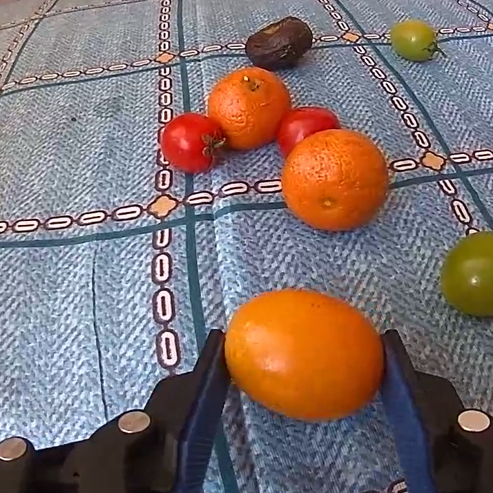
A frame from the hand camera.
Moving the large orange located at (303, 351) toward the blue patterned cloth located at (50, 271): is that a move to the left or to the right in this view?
left
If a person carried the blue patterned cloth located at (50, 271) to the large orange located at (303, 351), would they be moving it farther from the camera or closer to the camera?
closer
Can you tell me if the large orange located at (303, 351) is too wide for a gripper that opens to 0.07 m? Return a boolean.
false
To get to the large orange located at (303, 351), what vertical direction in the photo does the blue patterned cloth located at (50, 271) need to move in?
down
